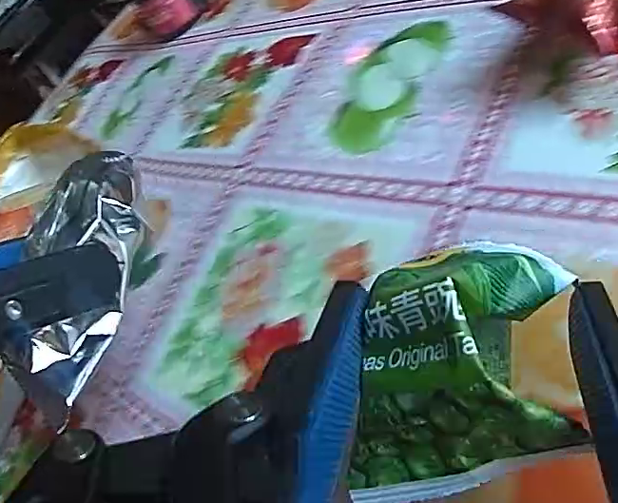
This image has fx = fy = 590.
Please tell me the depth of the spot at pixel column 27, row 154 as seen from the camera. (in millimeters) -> about 427 millimeters
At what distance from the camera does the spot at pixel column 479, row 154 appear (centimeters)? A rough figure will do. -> about 21 centimeters
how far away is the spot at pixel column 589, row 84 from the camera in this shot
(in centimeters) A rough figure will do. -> about 19 centimeters
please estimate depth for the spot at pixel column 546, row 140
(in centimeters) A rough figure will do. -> about 19 centimeters
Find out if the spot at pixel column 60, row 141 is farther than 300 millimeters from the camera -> yes
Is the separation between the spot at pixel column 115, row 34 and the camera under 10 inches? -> no
